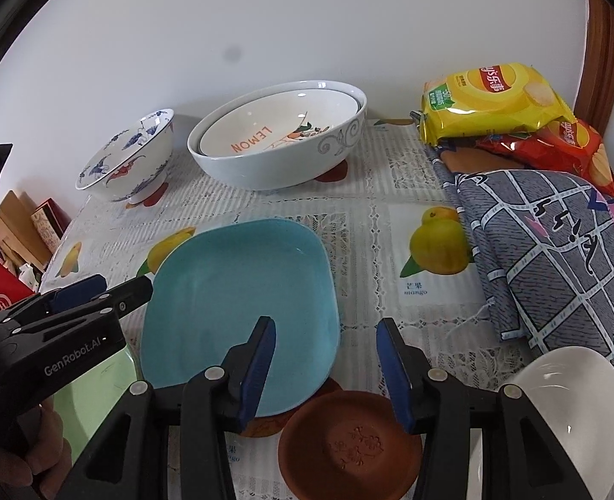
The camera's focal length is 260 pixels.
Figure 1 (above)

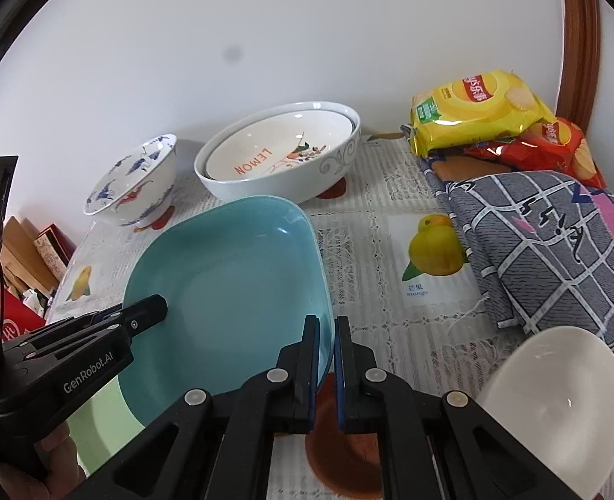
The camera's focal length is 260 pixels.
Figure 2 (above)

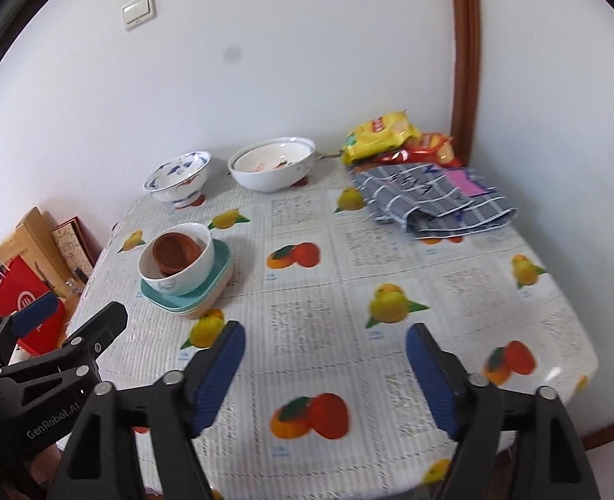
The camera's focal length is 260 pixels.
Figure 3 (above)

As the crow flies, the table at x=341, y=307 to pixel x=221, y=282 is seventeen centimetres.
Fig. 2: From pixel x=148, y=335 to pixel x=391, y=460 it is seventeen centimetres.
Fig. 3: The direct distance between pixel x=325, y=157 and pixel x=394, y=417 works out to sixty-one centimetres.
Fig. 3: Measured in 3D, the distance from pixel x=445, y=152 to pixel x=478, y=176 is nine centimetres.
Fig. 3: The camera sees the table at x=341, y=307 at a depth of thirty-three centimetres.
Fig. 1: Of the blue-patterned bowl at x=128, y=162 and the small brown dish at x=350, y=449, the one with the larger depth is the blue-patterned bowl.
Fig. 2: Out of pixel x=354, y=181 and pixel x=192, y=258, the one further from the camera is pixel x=354, y=181.
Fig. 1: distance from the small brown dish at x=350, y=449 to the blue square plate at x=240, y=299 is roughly thirteen centimetres
